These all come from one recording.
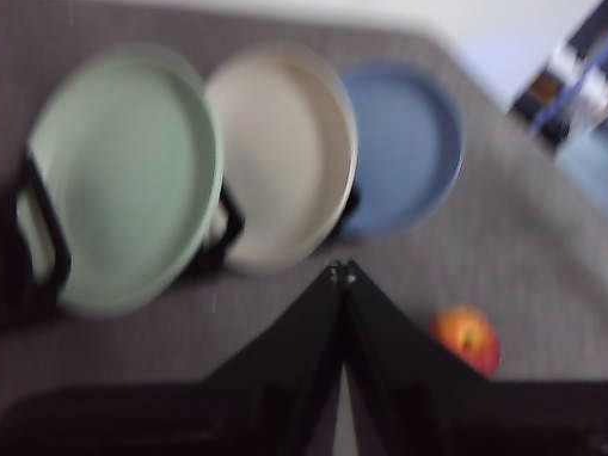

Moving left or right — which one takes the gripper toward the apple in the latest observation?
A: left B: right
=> B
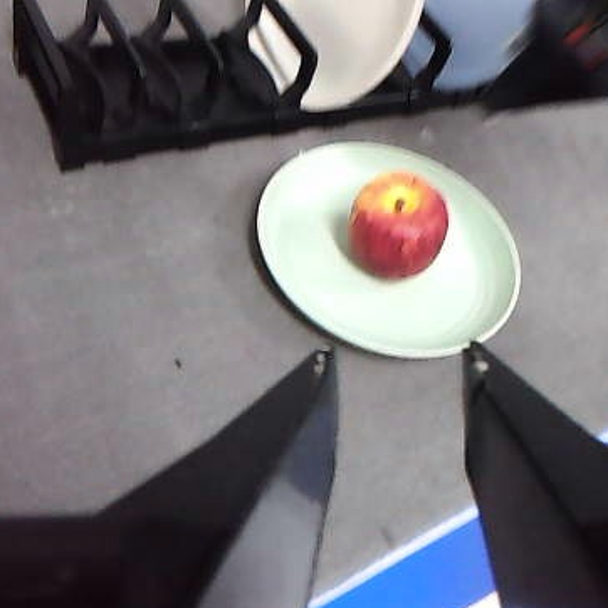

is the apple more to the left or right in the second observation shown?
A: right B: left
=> A
